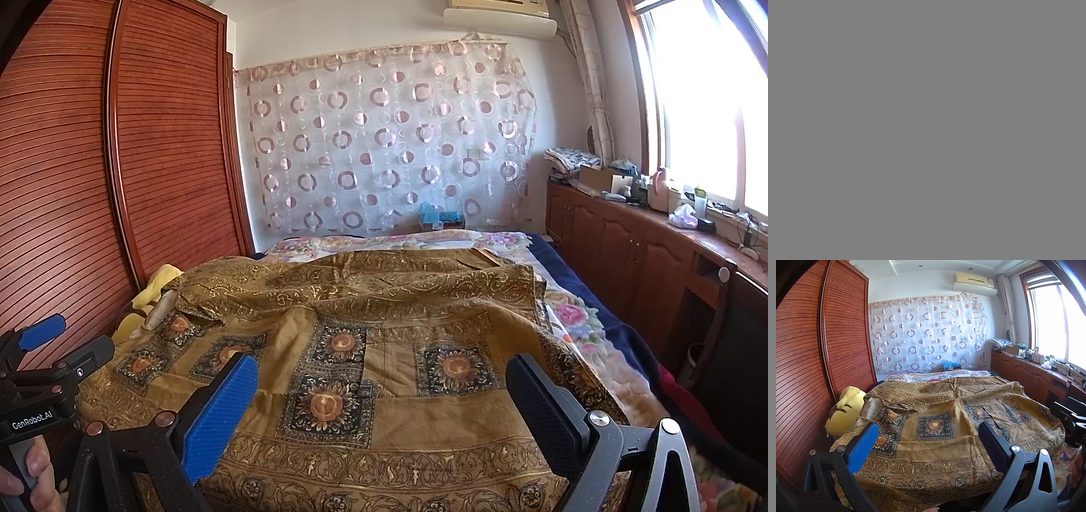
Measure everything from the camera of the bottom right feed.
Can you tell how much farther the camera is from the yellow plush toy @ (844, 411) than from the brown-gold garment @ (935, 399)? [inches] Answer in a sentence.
In this image, the yellow plush toy @ (844, 411) is behind the brown-gold garment @ (935, 399) by roughly 4.1 inches.
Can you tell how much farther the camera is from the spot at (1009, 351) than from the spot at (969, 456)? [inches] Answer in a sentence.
In this image, the spot at (1009, 351) is behind the spot at (969, 456) by roughly 54.4 inches.
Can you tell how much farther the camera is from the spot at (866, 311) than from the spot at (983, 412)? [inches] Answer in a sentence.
In this image, the spot at (866, 311) is behind the spot at (983, 412) by roughly 26.3 inches.
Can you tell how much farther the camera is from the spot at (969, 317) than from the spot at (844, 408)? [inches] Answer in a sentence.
In this image, the spot at (969, 317) is behind the spot at (844, 408) by roughly 51.0 inches.
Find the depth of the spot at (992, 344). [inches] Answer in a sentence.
The distance between the lens and the spot at (992, 344) is 80.4 inches.
